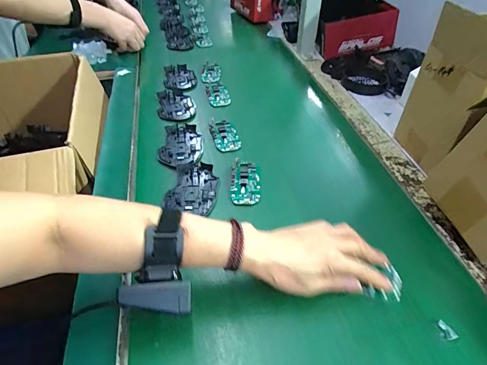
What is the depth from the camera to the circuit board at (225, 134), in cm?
61.5
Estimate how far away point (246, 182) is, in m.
0.514
